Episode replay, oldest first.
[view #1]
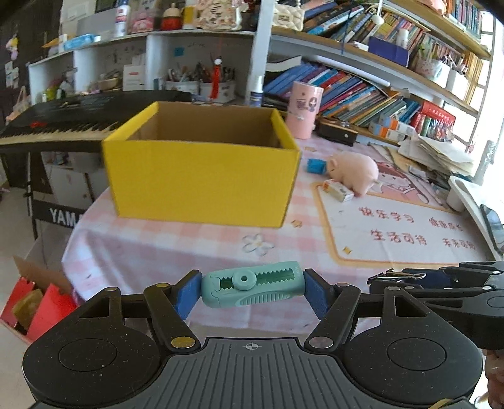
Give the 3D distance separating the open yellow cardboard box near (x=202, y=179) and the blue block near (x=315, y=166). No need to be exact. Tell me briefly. Close to 28 cm.
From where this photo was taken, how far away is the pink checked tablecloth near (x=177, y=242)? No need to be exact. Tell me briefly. Somewhere near 28 cm.
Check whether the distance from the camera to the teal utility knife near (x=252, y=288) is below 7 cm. No
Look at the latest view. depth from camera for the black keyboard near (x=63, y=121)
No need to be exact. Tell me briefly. I'd say 56 cm.
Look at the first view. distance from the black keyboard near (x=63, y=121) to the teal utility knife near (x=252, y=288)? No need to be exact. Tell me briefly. Around 86 cm, point to point.
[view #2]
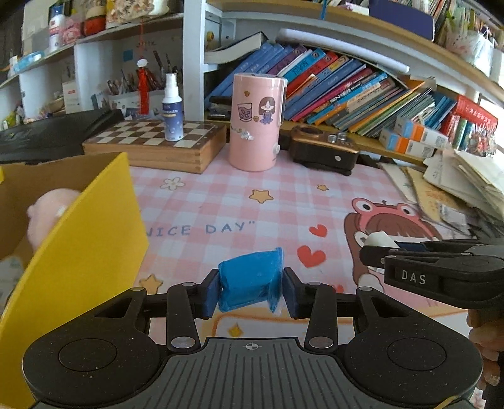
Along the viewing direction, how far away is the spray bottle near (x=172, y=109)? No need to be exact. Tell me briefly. Roughly 33 cm from the viewpoint.
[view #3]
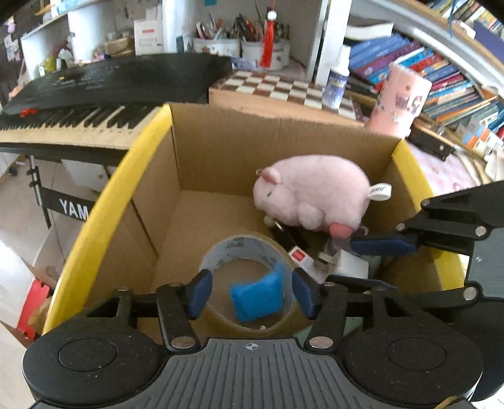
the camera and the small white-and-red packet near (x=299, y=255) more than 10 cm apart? Yes
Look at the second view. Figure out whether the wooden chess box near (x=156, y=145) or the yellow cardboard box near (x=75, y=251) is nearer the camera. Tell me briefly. The yellow cardboard box is nearer.
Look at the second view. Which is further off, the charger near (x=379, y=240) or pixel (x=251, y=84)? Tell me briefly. Pixel (x=251, y=84) lies farther out.
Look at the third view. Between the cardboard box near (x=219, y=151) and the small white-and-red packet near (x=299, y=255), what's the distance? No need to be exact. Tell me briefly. About 13 cm, straight-line.
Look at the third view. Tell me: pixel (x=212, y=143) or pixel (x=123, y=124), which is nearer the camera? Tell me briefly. Going with pixel (x=212, y=143).
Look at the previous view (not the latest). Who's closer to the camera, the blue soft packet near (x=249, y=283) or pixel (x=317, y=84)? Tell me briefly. That's the blue soft packet near (x=249, y=283).
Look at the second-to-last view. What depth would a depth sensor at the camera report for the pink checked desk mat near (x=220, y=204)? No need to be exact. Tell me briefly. It's about 32 cm away.
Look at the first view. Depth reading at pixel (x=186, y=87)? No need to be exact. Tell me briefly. Roughly 79 cm from the viewpoint.
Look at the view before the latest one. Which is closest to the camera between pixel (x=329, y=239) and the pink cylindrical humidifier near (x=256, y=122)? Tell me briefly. That's pixel (x=329, y=239).
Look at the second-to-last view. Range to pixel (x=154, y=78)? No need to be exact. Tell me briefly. The depth is 57 cm.
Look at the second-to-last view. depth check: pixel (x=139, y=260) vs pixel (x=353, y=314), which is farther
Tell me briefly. I think pixel (x=139, y=260).
